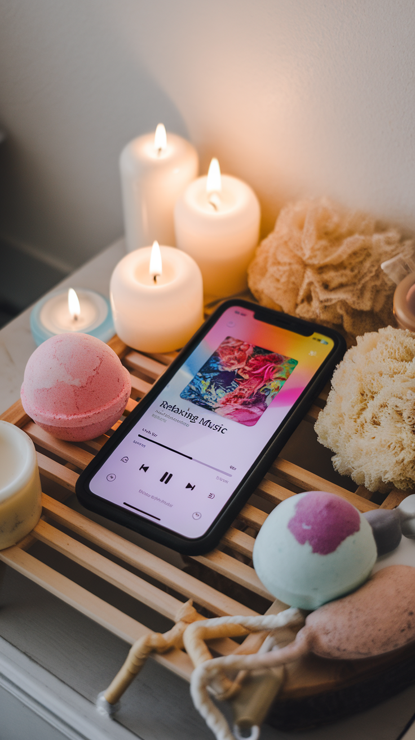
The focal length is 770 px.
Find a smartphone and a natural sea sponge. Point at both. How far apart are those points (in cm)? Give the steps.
Smartphone: at (211, 426), depth ≈ 41.5 cm
Natural sea sponge: at (327, 267), depth ≈ 45.9 cm
Difference in the image plane ≈ 11.5 cm
Depth difference = 45.9 - 41.5 = 4.4 cm
Distance = √(difference in the image plane² + depth difference²) = √(11.5² + 4.4²) = 12.3 cm
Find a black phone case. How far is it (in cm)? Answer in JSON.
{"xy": [257, 464], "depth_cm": 39.9}
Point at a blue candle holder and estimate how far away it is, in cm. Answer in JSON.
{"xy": [63, 320], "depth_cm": 49.9}
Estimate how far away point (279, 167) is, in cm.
50.0
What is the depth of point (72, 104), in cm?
55.6
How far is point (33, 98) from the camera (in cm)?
57.3
